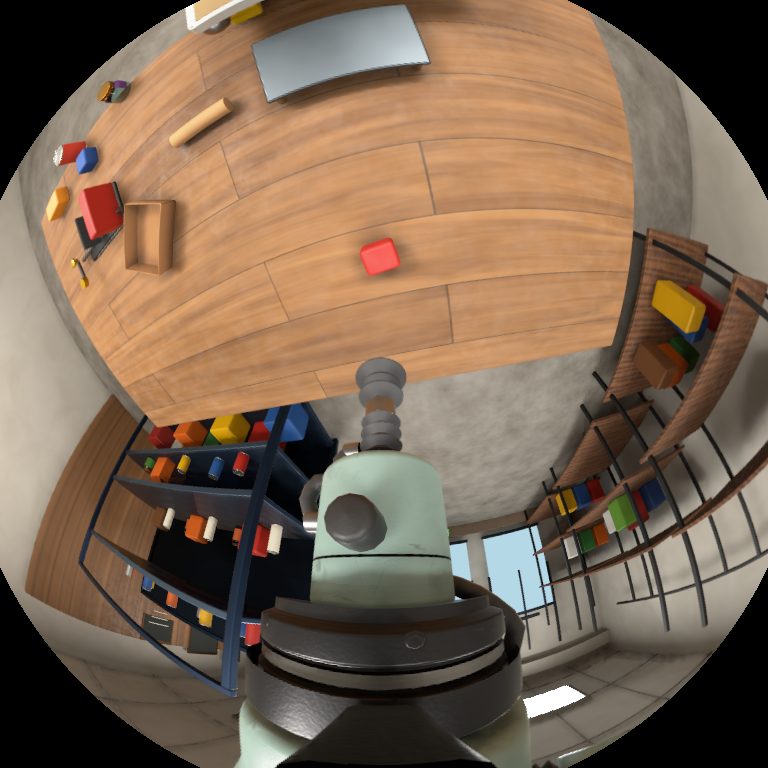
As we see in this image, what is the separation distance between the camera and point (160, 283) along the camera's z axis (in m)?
0.42

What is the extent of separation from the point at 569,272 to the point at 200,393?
1.04m

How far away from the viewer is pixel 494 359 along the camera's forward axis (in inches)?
22.94

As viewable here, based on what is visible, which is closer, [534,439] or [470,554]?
[534,439]

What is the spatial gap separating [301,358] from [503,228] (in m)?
0.51

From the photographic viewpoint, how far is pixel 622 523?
4.160 ft

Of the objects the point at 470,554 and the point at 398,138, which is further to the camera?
the point at 470,554

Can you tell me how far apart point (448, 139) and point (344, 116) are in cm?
17.6

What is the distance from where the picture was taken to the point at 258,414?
1818 millimetres

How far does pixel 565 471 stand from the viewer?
222.2cm

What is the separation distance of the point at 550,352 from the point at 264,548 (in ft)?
5.77

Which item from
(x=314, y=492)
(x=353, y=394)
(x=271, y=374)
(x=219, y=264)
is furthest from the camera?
(x=353, y=394)

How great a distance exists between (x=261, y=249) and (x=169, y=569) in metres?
2.75

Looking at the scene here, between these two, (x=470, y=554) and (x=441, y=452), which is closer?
(x=441, y=452)

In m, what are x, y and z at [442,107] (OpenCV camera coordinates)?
(0.096, -0.455, 0.236)

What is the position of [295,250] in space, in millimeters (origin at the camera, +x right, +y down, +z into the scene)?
(-164, -248, 413)

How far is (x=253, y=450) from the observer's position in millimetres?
1274

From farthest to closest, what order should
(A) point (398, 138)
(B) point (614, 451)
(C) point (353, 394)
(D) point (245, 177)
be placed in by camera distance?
(B) point (614, 451), (C) point (353, 394), (D) point (245, 177), (A) point (398, 138)

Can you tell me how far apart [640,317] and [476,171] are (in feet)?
5.34

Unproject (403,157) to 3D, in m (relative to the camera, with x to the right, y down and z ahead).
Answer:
(0.032, -0.373, 0.306)

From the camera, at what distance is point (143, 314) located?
0.46 metres

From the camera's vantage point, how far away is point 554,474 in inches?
102.06

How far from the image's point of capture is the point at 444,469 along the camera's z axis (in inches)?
98.72
